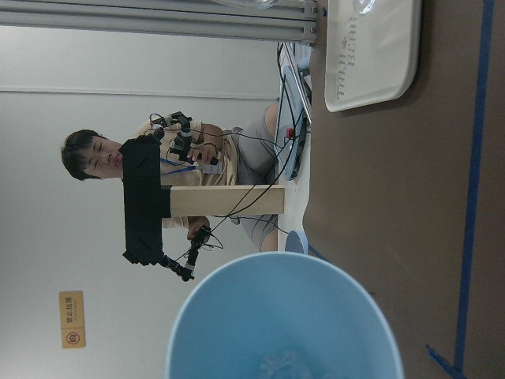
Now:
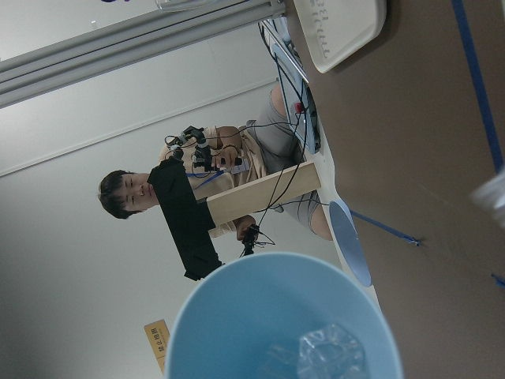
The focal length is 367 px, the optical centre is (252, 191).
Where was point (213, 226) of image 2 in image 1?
[168, 215]
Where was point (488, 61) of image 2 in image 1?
[490, 157]
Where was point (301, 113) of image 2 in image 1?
[290, 139]
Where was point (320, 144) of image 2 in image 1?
[297, 174]
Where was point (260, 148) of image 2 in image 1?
[238, 157]
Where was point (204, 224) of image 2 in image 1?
[160, 211]
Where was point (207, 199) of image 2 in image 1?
[172, 188]
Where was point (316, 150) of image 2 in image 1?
[291, 177]
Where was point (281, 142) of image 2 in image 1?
[260, 158]
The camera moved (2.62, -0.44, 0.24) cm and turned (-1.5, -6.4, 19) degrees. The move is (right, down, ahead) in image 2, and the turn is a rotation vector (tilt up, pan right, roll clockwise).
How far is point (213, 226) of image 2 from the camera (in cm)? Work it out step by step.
In image 1: (168, 215)
Lens distortion: small
Corrected for the turn = (168, 215) rotated by (1.5, 6.4, -19) degrees = (220, 224)
Parallax in x = 220 - 213 = 7 px, too small to triangulate
Depth by eye ≈ 124.0 cm
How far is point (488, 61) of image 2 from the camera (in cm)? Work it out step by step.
In image 1: (490, 157)
Lens distortion: small
Corrected for the turn = (490, 157) rotated by (1.5, 6.4, -19) degrees = (525, 55)
Parallax in x = 525 - 488 = 37 px
Pixels from centre = 525 - 252 = 273 px
Depth = (focal length × move right - pixels from centre × move ahead) / parallax = (367 × 2.62 - 273 × 0.24) / 37 = (961.54 - 65.52) / 37 = 896.02 / 37 = 24.2 cm
